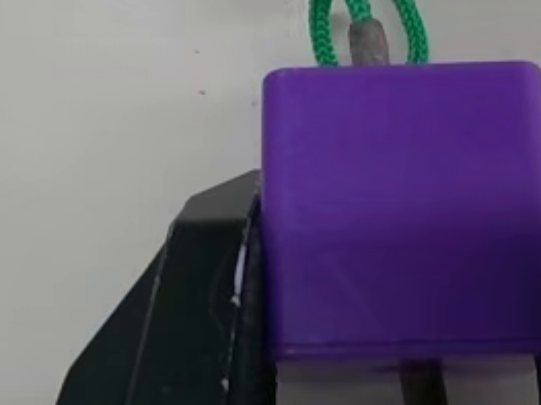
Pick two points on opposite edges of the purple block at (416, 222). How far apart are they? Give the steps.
Real span ~ 2.9 cm
Endpoints: (412, 67), (421, 357)
Apparent span = sqrt((421 - 412)**2 + (357 - 67)**2) = 290 px
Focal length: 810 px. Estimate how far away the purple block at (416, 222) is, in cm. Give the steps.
Distance from the camera = focal length * real span / apparent span = 810 * 2.9 / 290 = 8.1 cm
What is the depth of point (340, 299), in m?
0.075
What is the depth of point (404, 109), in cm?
8.1
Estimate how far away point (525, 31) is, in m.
0.108
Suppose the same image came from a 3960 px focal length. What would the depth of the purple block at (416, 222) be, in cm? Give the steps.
Distance from the camera = focal length * real span / apparent span = 3960 * 2.9 / 290 = 39.6 cm
